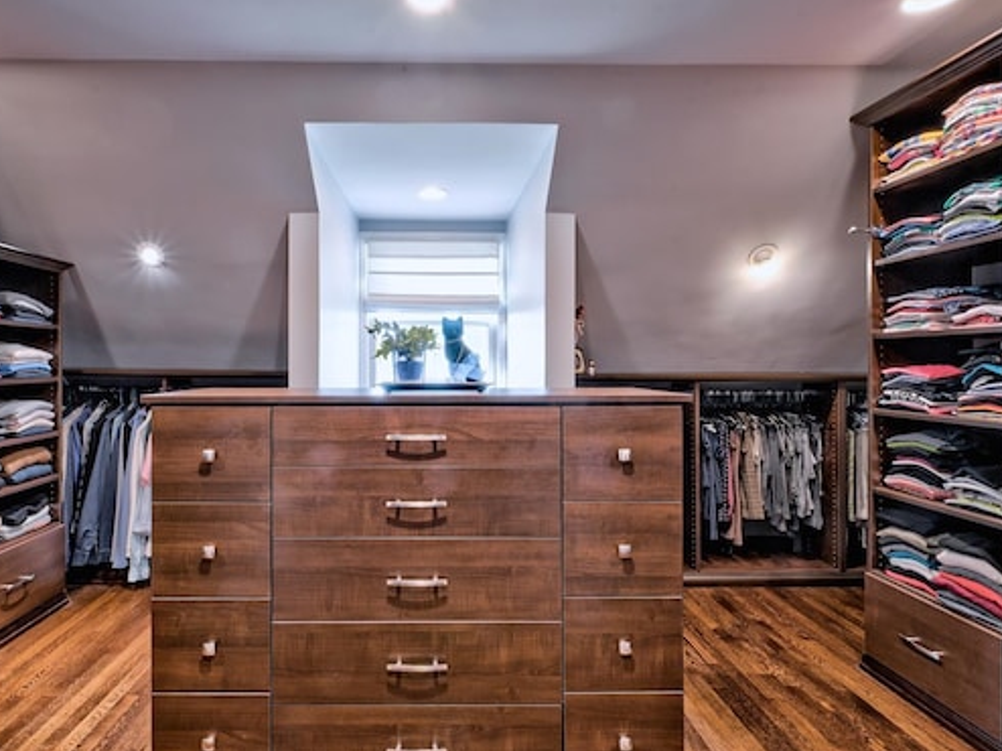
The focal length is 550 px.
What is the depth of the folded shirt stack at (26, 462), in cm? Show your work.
Edge pixels: (2, 471), (53, 456)
Actual size ~ 25.6 cm
Size in pixels = sqrt((53 - 2)**2 + (471 - 456)**2) = 53 px
Distance from the camera = focal length * actual size / size in pixels = 550 * 25.6 / 53 = 265.7 cm
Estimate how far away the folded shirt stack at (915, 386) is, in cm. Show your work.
Edge pixels: (879, 383), (960, 390)
Actual size ~ 30.4 cm
Size in pixels = sqrt((960 - 879)**2 + (390 - 383)**2) = 81 px
Distance from the camera = focal length * actual size / size in pixels = 550 * 30.4 / 81 = 206.4 cm
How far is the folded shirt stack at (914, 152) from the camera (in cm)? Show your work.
Edge pixels: (877, 160), (942, 135)
Actual size ~ 26.2 cm
Size in pixels = sqrt((942 - 877)**2 + (160 - 135)**2) = 70 px
Distance from the camera = focal length * actual size / size in pixels = 550 * 26.2 / 70 = 205.9 cm
